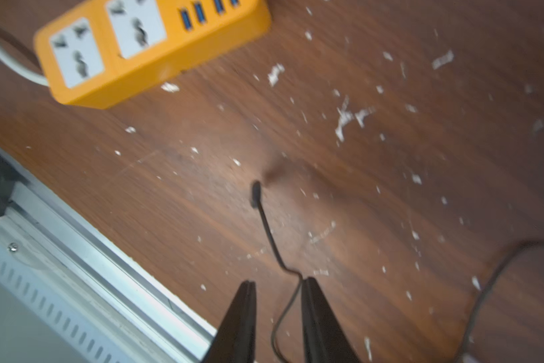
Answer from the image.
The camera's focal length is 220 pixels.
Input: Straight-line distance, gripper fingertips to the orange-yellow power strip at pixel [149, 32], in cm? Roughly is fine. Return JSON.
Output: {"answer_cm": 15}
